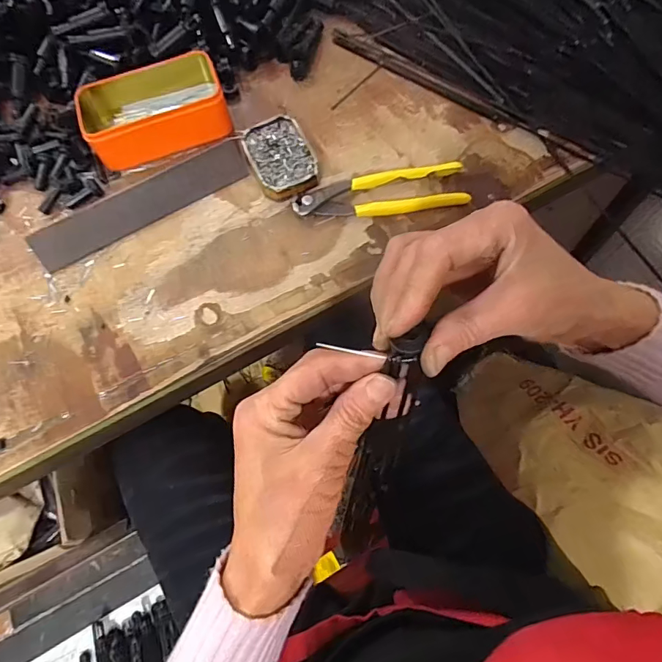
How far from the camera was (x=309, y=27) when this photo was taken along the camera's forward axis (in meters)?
0.521

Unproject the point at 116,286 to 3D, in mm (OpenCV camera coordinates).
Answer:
(-204, -42, 428)

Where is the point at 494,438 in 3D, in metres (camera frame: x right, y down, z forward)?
(0.292, 0.192, 0.804)

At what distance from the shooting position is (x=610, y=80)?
43.4 centimetres

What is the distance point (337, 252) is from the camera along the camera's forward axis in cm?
42.8

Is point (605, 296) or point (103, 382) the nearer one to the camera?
point (605, 296)

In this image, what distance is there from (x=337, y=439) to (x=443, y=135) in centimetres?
36.7

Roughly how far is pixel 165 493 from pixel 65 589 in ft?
2.652

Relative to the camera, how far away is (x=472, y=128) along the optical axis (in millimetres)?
460

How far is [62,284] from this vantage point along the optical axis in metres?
0.432

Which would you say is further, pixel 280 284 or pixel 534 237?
pixel 280 284

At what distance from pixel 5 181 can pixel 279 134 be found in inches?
11.47

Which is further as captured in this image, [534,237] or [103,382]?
[103,382]

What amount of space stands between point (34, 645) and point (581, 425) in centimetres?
118.7

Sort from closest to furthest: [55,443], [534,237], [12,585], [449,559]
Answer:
[534,237], [55,443], [449,559], [12,585]

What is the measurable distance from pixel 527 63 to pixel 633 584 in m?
0.726

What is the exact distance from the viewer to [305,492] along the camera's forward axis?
215mm

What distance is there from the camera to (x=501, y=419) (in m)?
0.808

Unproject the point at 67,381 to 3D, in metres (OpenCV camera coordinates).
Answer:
(-0.232, 0.045, 0.396)

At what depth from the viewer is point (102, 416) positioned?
0.381 m

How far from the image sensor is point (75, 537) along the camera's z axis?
2.827ft

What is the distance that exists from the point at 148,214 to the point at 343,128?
0.730ft

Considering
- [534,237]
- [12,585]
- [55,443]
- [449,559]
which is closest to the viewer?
[534,237]
